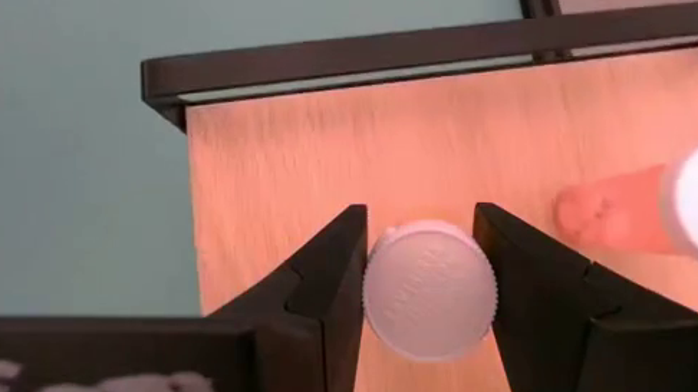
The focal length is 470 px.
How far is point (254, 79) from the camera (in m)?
0.13
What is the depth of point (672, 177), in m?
0.10
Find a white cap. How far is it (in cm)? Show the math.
Position in the image: (431, 283)
Opposite edges: (430, 220), (430, 361)
Size in pixels = 361 - 220 = 141 px
True size ≈ 2.5 cm
Distance = focal length × true size / size in pixels = 470 × 2.5 / 141 = 8.3 cm
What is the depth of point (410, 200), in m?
0.15
